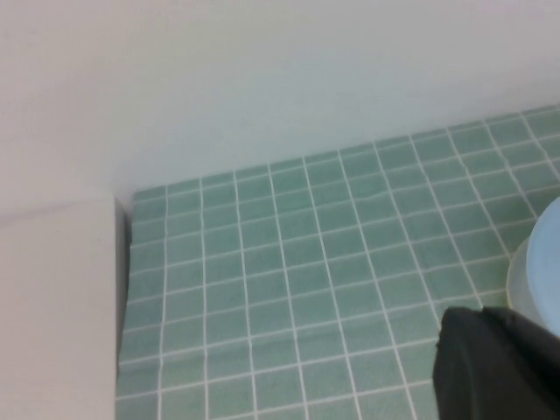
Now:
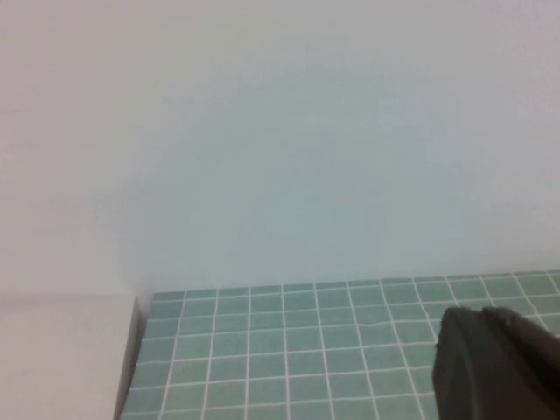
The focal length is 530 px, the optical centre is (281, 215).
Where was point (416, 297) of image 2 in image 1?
[414, 158]
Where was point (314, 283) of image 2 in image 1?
[303, 157]
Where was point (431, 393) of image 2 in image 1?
[436, 266]
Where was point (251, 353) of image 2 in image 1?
[245, 248]
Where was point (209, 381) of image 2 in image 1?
[206, 283]
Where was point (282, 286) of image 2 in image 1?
[268, 165]
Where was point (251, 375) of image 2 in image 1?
[248, 272]
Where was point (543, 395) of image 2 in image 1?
on the gripper
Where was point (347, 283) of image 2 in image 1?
[339, 152]
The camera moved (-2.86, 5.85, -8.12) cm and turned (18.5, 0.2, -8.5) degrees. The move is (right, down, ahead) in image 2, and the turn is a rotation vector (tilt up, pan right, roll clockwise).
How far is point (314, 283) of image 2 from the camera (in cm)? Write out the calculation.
Same point in image 1: (303, 157)
Lens distortion: small
Corrected for the turn = (303, 157) rotated by (-18.5, -0.2, 8.5) degrees = (297, 333)
Disparity in y = 333 − 283 = 50 px
Pixels from centre = 333 − 215 = 118 px
Depth = (focal length × move down − pixels from centre × move ahead) ÷ disparity = (530 × 5.85 − 118 × (-8.12)) ÷ 50 = (3100.5 − (-958.16)) ÷ 50 = 4058.66 ÷ 50 = 81.2 cm
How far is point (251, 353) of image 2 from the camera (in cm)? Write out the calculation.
Same point in image 1: (245, 248)
Lens distortion: small
Corrected for the turn = (245, 248) rotated by (-18.5, -0.2, 8.5) degrees = (222, 423)
Disparity in y = 423 − 353 = 70 px
Pixels from centre = 423 − 215 = 208 px
Depth = (focal length × move down − pixels from centre × move ahead) ÷ disparity = (530 × 5.85 − 208 × (-8.12)) ÷ 70 = (3100.5 − (-1688.96)) ÷ 70 = 4789.46 ÷ 70 = 68.4 cm
